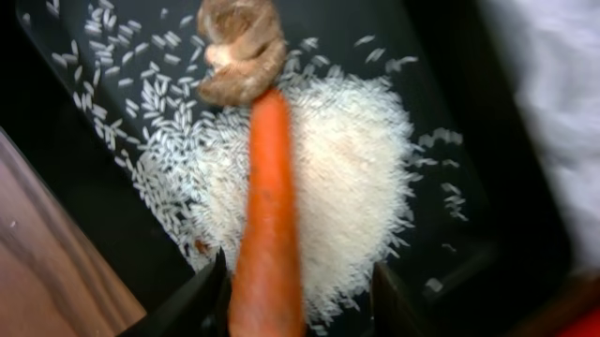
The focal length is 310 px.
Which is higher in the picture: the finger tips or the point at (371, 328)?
the finger tips

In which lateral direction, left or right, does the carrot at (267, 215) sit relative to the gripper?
left

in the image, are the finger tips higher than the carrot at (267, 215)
no

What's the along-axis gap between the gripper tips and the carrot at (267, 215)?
3.3 cm

